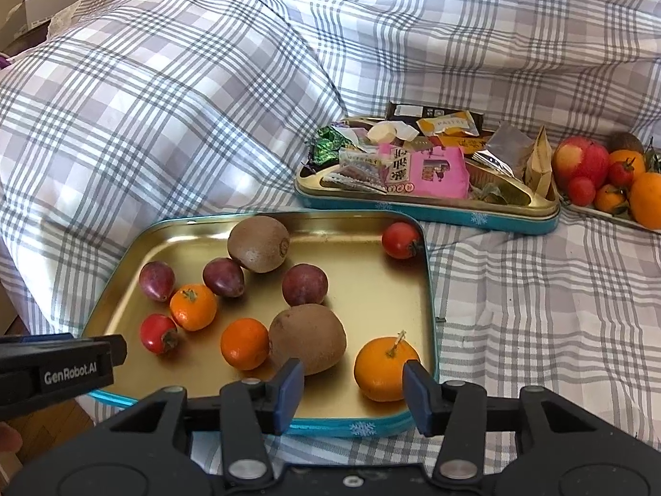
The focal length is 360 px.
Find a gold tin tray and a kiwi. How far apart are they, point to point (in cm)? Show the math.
Gold tin tray: pixel (379, 296), depth ≈ 30.5 cm
Kiwi: pixel (310, 333), depth ≈ 23.3 cm
Difference in the image plane ≈ 5.4 cm
Depth difference = 30.5 − 23.3 = 7.2 cm
Distance = √(difference in the image plane² + depth difference²) = √(5.4² + 7.2²) = 9.0 cm
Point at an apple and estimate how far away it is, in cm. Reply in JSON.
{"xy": [579, 155], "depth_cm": 33.9}
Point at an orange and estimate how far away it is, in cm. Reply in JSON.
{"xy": [245, 337], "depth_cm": 24.6}
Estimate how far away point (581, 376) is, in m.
0.230
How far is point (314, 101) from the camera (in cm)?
47.7
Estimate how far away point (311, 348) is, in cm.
23.1
